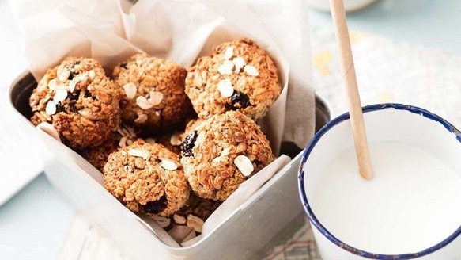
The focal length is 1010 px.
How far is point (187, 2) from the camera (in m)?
0.609
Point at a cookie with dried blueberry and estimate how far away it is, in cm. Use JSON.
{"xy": [233, 80], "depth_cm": 56.3}
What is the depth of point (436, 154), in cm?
54.0
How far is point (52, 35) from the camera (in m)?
0.598
